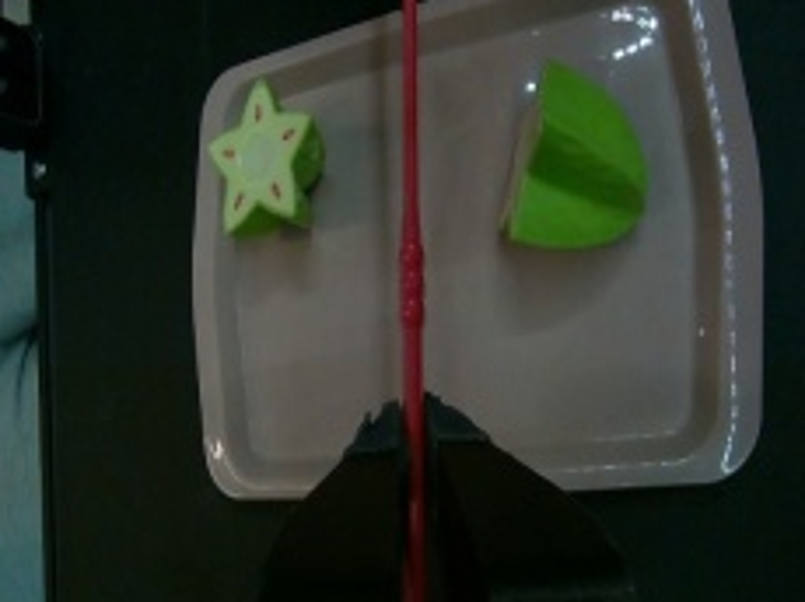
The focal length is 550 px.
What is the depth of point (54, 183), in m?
0.299
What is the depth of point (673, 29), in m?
0.204
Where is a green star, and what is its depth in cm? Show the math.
Position in the image: (257, 155)
Opposite edges: (219, 164), (323, 147)
Size in pixels = sqrt((323 - 219)^2 + (164 - 147)^2) = 105 px
Physical size ≈ 4.4 cm
Depth = focal length * physical size / size in pixels = 550 * 4.4 / 105 = 23.0 cm
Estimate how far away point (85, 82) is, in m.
0.297
